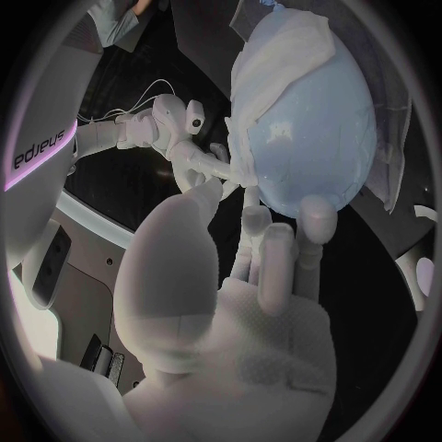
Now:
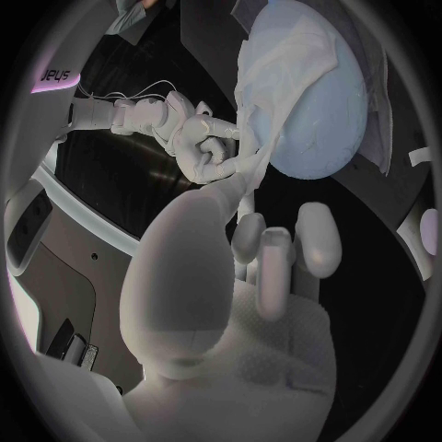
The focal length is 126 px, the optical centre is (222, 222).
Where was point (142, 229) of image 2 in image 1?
hidden
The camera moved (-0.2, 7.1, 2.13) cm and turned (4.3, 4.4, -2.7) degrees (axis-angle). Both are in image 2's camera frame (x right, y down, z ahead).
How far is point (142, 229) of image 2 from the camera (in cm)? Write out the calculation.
Match in image 1: hidden, so can't triangulate
Depth ≈ 127.7 cm
